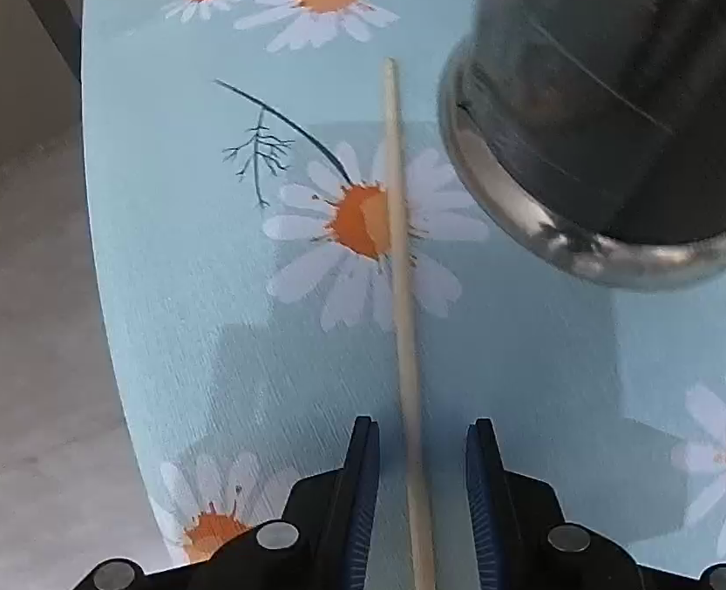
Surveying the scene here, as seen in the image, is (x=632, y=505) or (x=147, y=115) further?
(x=147, y=115)

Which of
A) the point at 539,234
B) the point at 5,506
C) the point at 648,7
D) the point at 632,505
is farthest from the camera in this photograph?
the point at 5,506

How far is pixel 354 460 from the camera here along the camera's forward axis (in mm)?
104

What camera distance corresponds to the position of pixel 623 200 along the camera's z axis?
4.61 inches

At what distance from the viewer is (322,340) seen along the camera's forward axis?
0.140 meters

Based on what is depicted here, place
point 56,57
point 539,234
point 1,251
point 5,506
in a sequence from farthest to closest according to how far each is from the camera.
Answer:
1. point 1,251
2. point 56,57
3. point 5,506
4. point 539,234

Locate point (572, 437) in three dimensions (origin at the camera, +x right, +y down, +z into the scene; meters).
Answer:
(0.053, 0.037, 0.127)

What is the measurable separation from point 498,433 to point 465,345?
2.4 cm

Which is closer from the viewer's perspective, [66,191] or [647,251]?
[647,251]

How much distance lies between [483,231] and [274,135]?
72mm

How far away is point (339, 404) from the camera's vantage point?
134mm

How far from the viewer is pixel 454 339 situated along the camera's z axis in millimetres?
138

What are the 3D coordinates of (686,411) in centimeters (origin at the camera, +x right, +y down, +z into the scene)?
(8.8, 3.2, 12.6)

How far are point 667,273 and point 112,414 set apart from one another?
1.105m

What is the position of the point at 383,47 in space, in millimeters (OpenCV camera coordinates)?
(6, -87, 175)

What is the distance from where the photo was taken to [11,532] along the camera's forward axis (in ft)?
3.072

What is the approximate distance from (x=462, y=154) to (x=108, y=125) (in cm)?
12.4

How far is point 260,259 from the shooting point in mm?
149

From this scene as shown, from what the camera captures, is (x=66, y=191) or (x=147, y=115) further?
(x=66, y=191)

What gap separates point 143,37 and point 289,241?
0.118 m

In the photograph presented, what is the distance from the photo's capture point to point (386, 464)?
12.8 cm

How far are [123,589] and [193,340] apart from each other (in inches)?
3.21

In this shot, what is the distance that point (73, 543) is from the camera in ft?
3.041
